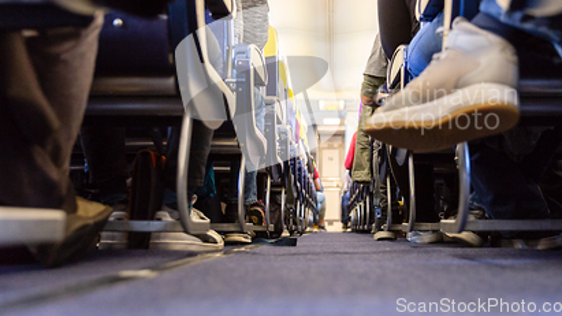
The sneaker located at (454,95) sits 78.7 cm from the camera.
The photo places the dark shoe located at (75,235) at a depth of 78.7 cm.
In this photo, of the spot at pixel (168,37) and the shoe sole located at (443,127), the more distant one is the spot at pixel (168,37).
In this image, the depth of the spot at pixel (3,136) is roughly 74.1 cm.
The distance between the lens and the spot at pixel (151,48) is 92.8 cm.
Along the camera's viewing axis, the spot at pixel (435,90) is 82.4 cm out.
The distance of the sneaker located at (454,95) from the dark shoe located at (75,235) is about 58.4 cm.
